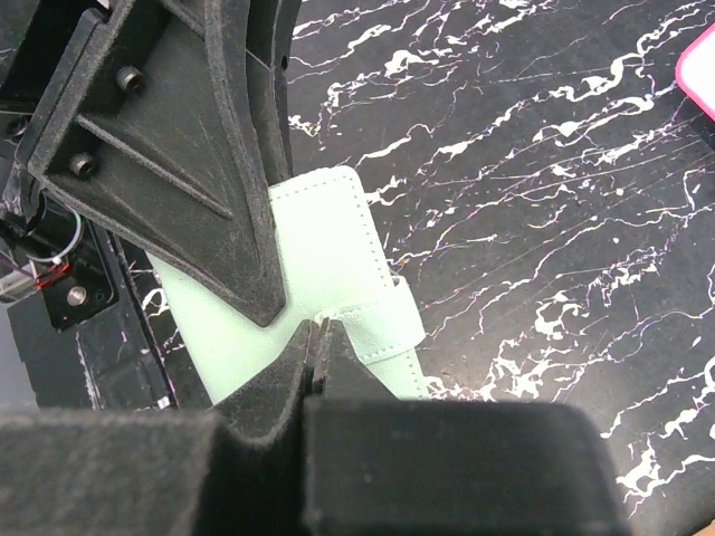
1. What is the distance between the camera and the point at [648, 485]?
366 millimetres
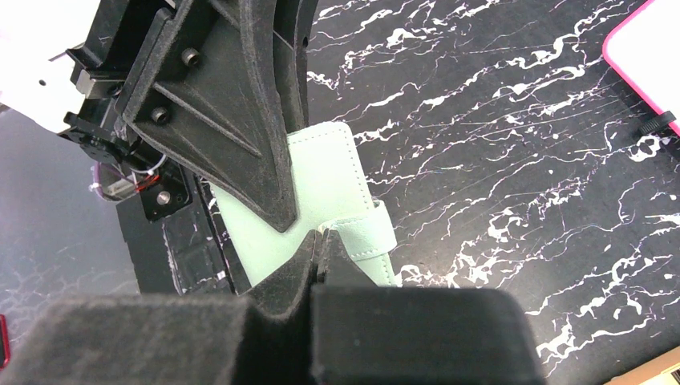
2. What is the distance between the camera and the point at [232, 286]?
446 millimetres
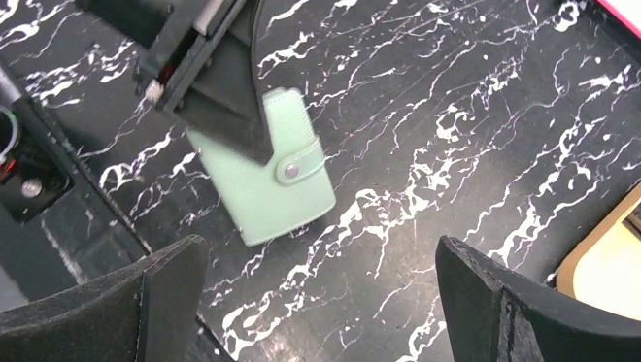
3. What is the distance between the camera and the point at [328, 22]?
490 millimetres
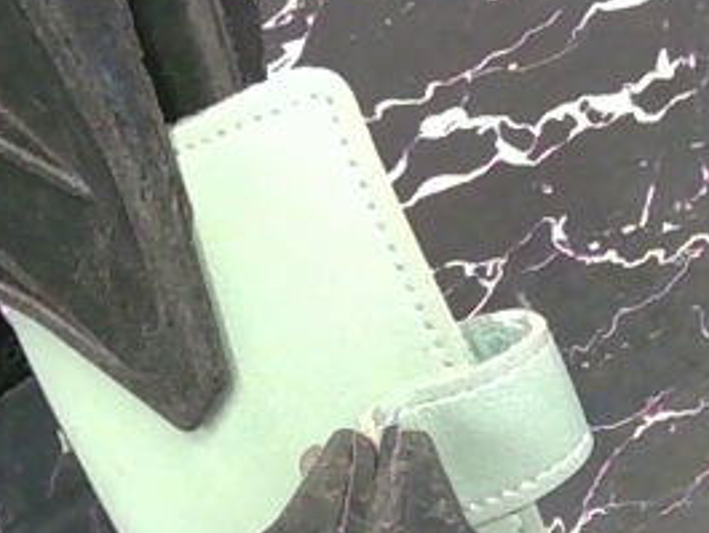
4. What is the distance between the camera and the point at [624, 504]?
414 millimetres
